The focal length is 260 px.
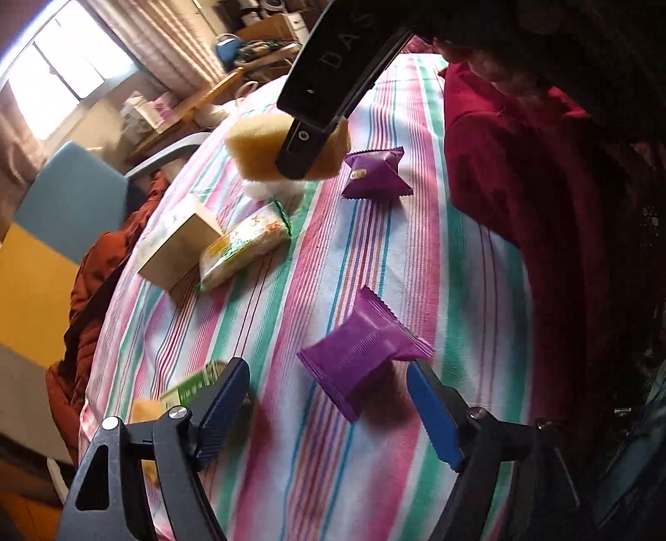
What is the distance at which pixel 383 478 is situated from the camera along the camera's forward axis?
12.6cm

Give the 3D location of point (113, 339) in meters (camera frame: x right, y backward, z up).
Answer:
(-0.327, -0.286, -0.075)

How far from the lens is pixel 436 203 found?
197 mm

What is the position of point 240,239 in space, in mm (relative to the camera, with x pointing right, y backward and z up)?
(-82, -230, 49)

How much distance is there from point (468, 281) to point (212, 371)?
0.193 m

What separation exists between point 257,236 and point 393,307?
0.135 meters

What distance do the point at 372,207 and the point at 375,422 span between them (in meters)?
0.174

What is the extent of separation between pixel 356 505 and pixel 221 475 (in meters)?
0.112

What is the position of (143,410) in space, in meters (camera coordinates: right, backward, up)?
(-0.165, -0.168, -0.108)

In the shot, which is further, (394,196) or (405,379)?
(394,196)

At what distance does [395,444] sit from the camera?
0.134 metres

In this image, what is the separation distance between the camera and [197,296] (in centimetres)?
24.8

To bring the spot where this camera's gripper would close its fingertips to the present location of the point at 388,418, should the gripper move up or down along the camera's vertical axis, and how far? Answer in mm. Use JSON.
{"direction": "down", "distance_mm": 45}

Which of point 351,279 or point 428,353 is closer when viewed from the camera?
point 428,353

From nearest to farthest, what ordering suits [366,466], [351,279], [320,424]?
[366,466] → [320,424] → [351,279]

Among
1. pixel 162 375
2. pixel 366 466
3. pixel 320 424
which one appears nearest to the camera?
pixel 366 466

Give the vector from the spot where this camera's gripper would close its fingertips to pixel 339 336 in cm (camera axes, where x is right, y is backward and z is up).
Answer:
(0.7, -1.8, 0.8)

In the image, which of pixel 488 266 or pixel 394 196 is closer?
pixel 488 266

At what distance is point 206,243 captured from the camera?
0.259 metres

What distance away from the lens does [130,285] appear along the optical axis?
321mm

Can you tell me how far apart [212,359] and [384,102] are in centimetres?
39.6

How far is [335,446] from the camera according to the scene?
0.475 feet

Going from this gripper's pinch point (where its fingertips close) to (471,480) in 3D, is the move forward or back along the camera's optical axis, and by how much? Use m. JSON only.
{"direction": "back", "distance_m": 0.087}

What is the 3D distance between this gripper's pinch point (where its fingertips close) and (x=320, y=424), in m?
0.060

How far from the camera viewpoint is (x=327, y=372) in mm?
144

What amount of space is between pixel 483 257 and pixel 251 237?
19.8cm

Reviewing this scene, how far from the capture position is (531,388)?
117 millimetres
